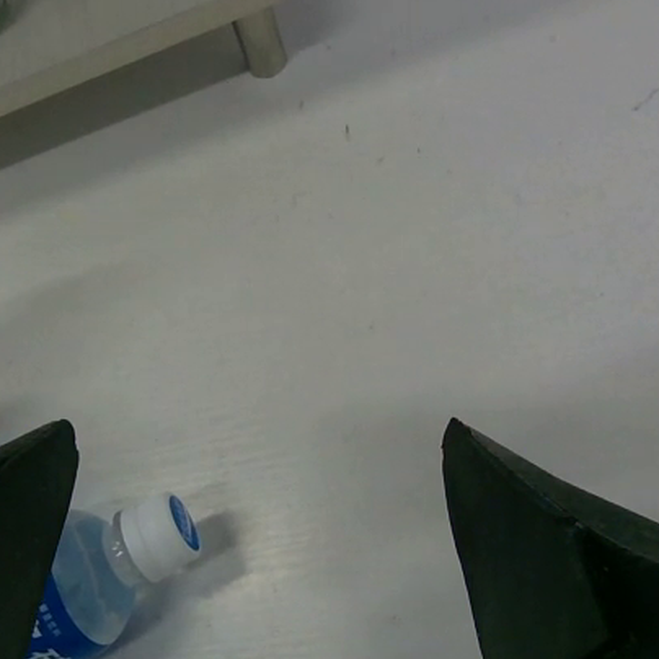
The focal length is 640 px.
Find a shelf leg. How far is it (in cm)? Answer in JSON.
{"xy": [260, 39], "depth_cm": 36.3}
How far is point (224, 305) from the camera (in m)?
0.329
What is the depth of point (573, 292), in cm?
28.5
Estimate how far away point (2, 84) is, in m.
0.345
